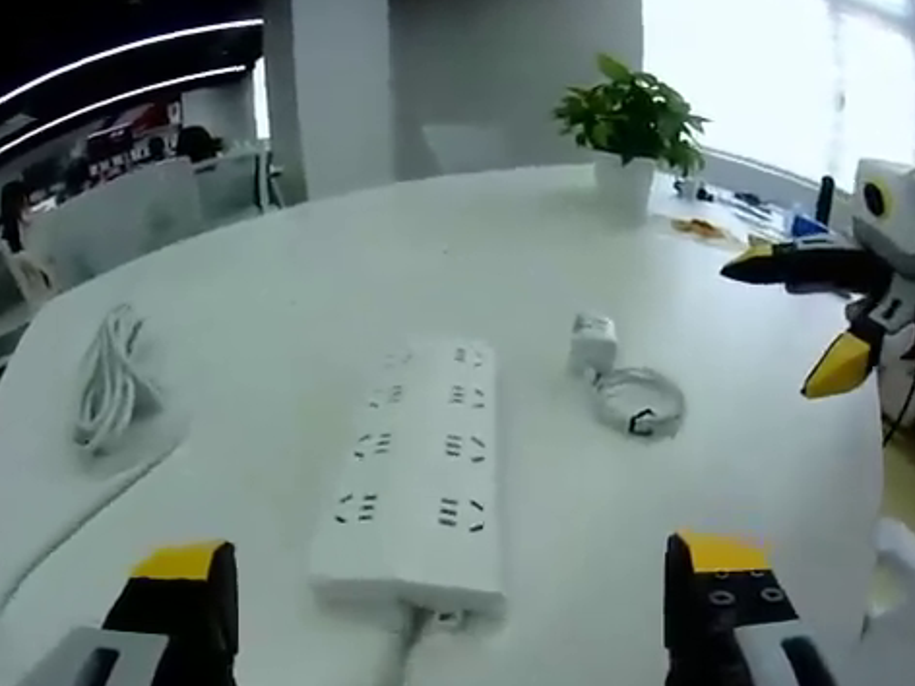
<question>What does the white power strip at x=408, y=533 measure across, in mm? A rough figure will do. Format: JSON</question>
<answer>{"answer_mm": 86}</answer>
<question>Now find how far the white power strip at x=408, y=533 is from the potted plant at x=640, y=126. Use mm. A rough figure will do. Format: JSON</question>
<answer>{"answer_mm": 890}</answer>
